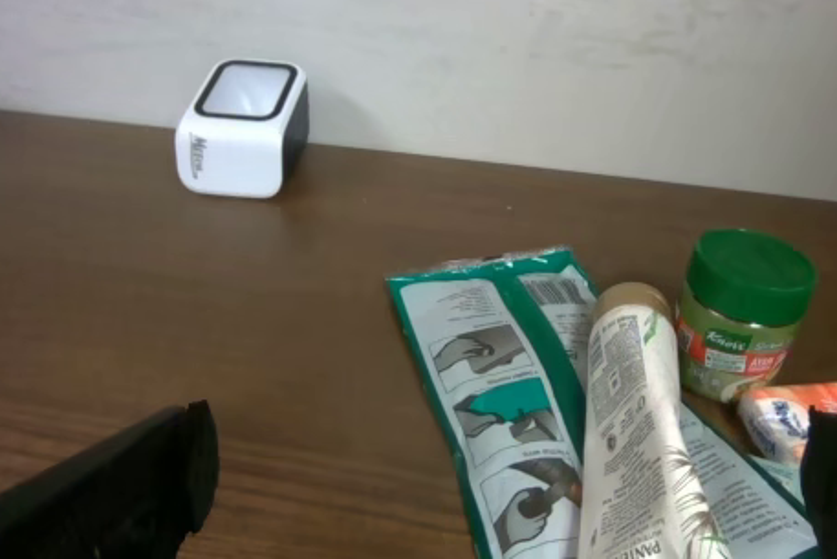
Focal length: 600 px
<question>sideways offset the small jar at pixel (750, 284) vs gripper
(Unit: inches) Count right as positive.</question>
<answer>5</answer>
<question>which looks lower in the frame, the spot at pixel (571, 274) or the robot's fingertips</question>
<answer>the robot's fingertips</answer>
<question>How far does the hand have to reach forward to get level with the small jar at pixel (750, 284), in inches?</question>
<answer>8</answer>
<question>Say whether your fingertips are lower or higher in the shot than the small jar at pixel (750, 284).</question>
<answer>lower</answer>
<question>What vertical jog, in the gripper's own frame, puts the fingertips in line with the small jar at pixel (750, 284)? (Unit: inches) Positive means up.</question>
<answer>-3</answer>
